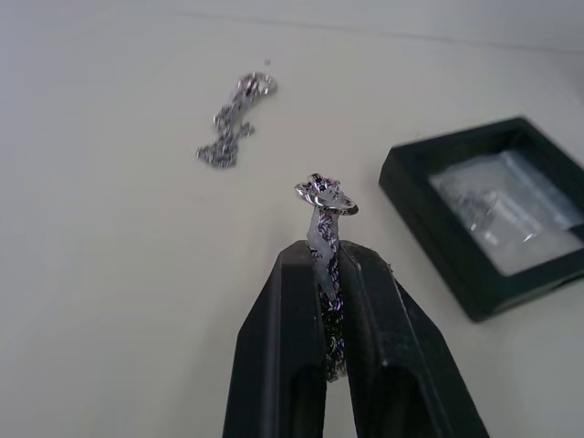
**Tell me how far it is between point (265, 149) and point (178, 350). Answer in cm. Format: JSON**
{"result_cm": 9.7}

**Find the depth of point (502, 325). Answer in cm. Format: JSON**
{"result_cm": 12.0}

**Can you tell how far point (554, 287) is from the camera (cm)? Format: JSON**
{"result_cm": 12.6}

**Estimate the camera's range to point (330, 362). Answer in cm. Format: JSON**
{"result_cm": 8.0}

